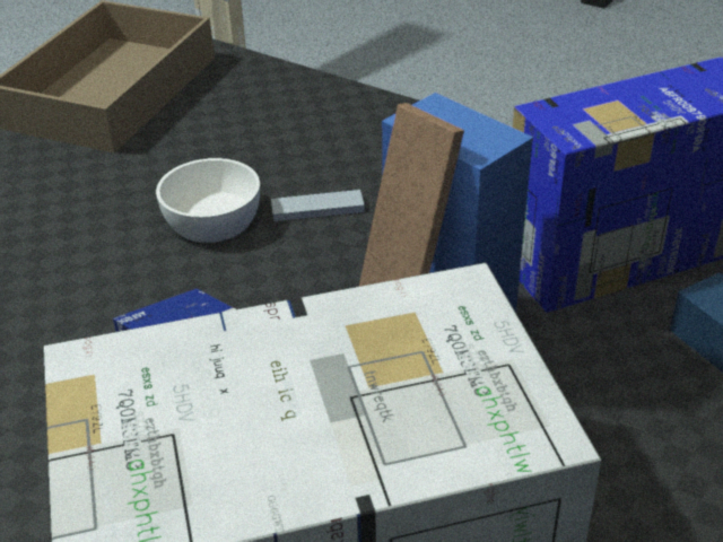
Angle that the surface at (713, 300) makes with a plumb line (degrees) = 90
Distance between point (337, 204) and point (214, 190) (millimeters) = 99
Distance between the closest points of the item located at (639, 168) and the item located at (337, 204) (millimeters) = 116
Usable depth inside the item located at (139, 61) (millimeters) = 38
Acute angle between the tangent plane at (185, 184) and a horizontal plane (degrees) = 75
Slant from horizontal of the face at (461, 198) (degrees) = 90
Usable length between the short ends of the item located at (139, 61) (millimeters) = 170
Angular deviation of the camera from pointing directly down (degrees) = 51
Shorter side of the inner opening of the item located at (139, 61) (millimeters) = 110
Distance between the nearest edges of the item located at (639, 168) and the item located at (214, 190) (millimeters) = 182
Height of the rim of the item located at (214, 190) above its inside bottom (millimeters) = 26
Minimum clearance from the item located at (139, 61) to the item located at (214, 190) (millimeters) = 95
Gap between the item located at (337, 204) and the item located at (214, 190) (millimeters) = 11
